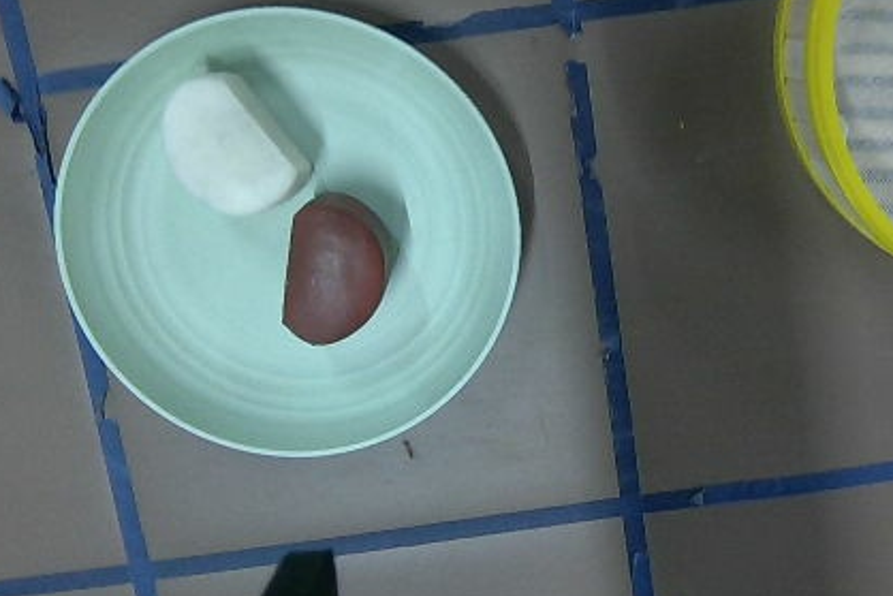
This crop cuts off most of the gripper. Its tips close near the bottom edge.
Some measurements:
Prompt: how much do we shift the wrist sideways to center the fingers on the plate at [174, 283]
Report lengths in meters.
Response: 0.189 meters left

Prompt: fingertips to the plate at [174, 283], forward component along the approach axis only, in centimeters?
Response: 29.2 centimeters

